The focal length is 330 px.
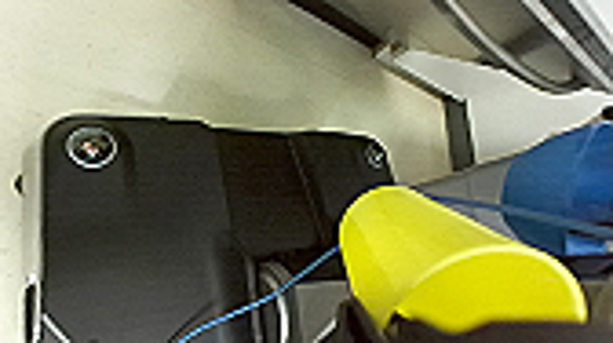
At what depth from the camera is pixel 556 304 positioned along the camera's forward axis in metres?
0.127

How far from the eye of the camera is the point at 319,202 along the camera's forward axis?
622mm

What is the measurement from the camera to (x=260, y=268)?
424mm

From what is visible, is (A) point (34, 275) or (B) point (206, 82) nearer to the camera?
(A) point (34, 275)

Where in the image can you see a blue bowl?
(556,187)

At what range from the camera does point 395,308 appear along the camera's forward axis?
4.94 inches

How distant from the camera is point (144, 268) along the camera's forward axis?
0.414 meters

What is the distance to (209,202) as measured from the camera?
47.4 centimetres

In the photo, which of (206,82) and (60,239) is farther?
(206,82)

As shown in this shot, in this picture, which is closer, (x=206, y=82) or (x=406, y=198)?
(x=406, y=198)

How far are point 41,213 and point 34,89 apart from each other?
294 mm

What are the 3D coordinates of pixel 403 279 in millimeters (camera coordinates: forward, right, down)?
(130, 38, 42)

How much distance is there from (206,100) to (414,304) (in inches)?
28.41

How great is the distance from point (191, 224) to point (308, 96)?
0.618 meters

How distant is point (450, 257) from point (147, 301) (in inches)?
15.55

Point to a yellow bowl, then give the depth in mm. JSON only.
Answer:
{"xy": [439, 264], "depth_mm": 123}

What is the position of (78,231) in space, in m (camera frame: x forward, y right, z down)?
(0.394, -0.272, 0.072)

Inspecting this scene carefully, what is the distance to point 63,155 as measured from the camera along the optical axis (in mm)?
408

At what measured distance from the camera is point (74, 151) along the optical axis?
1.362 feet
